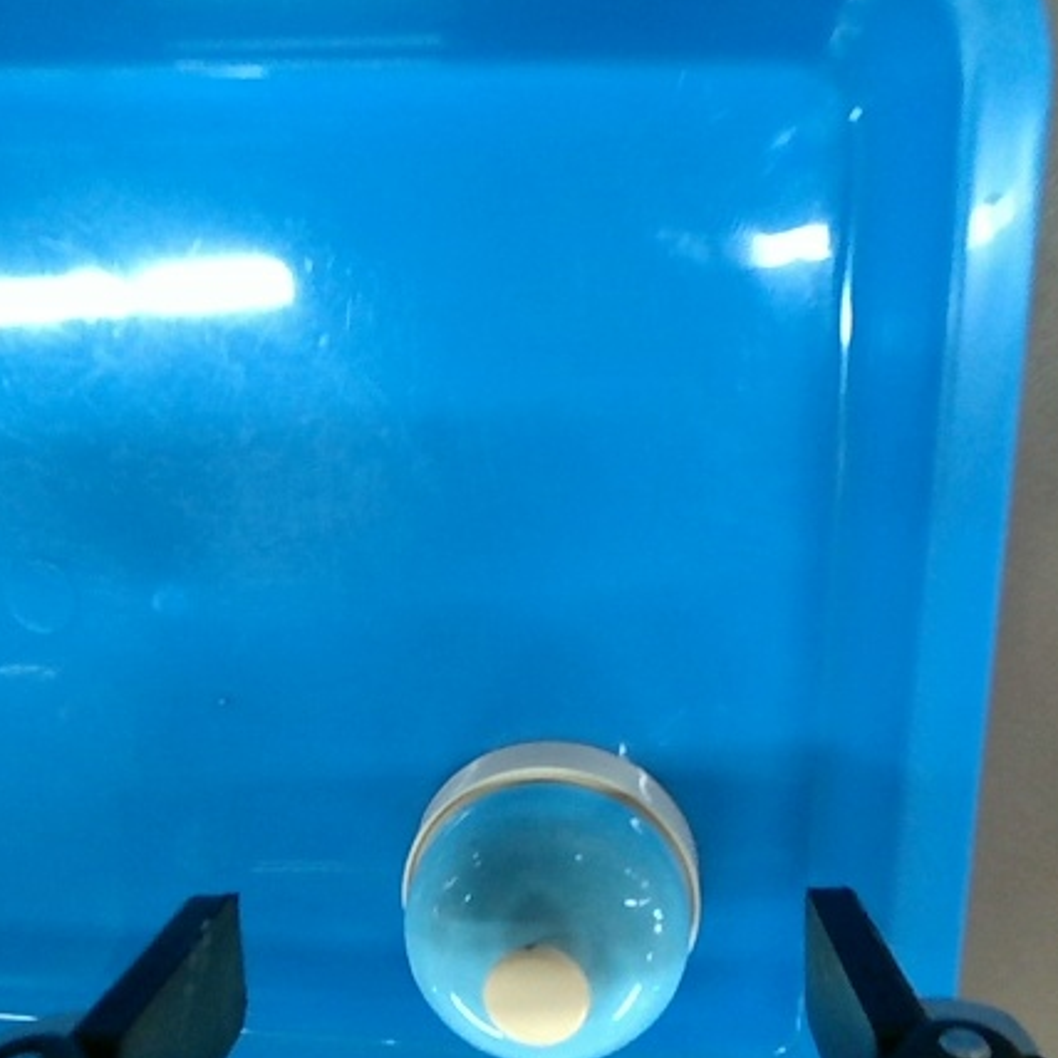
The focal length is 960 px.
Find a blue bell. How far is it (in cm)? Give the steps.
Location: (551, 903)
Endpoints: (402, 904), (699, 904)
Size in pixels = 699 − 402 = 297 px
Real size ≈ 6.0 cm
Depth = focal length × real size / size in pixels = 960 × 6.0 / 297 = 19.4 cm
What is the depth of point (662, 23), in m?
0.17
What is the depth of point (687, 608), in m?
0.20
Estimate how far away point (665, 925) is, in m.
0.18
